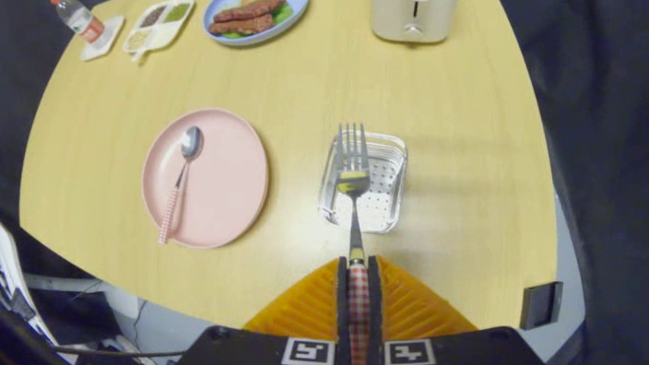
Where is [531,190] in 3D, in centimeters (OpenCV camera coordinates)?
(27.4, 2.4, 33.1)

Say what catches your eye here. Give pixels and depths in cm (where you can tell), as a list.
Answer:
- wire cutlery holder (366, 182)
- pink plate (223, 182): 39.0 cm

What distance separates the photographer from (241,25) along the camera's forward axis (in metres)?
0.416

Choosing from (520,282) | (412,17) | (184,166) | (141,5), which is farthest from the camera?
(141,5)

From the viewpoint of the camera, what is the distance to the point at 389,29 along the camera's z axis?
1.234 ft

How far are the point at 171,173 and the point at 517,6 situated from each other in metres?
1.026

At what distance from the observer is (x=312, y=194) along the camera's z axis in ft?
1.237

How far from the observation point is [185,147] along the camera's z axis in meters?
0.402

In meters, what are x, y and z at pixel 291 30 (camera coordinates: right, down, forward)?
(-0.065, -0.288, 0.439)

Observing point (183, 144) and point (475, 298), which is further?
point (183, 144)

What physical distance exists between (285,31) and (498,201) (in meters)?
0.450

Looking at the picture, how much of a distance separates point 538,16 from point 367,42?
732 mm

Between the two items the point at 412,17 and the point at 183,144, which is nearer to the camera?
the point at 412,17

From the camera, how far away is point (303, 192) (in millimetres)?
379

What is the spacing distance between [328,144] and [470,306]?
12.08 inches

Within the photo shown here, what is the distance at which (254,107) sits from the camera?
414 millimetres

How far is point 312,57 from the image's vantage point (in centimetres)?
42.2

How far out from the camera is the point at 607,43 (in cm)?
42.1
